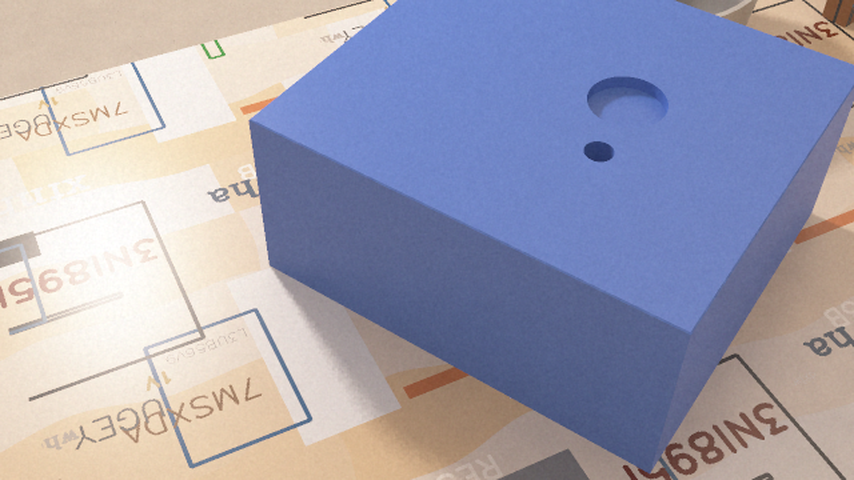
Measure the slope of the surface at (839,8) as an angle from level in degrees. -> 90°
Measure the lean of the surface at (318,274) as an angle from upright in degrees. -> 0°
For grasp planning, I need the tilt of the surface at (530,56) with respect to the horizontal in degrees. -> 0°
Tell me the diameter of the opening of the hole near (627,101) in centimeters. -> 3 cm
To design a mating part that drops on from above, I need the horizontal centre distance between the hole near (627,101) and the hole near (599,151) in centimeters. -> 3 cm
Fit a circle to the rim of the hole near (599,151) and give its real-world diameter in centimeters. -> 1 cm
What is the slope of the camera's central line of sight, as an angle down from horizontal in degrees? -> 46°
